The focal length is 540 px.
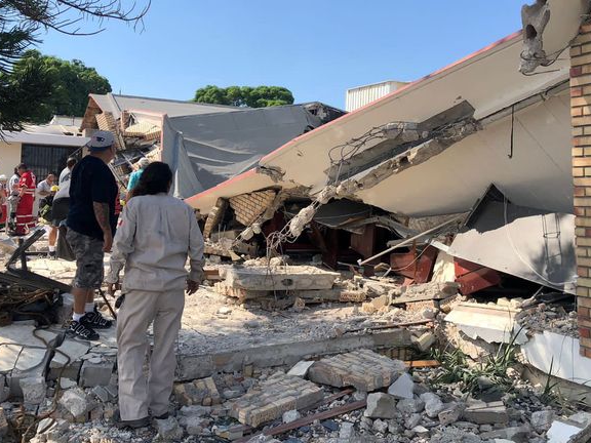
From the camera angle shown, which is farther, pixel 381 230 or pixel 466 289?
pixel 381 230

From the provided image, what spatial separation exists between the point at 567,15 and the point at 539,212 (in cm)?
225

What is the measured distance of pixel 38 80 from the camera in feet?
15.4

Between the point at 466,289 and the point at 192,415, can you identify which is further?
the point at 466,289

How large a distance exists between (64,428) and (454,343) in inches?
134

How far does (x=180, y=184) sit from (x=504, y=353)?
23.0ft

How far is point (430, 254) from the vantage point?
6542 mm

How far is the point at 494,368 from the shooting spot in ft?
14.7

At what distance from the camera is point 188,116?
11.2 meters

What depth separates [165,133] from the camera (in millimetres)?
10624

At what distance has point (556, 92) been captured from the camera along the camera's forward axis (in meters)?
4.65

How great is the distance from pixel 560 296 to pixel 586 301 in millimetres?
1320

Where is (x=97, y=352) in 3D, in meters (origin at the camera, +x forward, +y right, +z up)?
(4.15, -1.50, -1.00)

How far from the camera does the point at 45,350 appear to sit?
161 inches

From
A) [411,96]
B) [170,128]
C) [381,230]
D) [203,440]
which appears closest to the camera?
[203,440]

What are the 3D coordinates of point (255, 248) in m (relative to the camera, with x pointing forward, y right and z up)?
(8.50, -0.62, -0.42)

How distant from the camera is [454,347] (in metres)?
5.14

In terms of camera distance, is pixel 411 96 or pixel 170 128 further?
pixel 170 128

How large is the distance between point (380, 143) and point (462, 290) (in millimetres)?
1781

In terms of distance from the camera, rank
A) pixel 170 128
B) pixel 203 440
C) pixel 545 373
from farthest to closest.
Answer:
pixel 170 128, pixel 545 373, pixel 203 440

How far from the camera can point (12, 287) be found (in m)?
4.81

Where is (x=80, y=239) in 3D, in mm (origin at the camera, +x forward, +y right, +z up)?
(4357, -1715, -143)

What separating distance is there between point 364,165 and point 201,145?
5.54 m
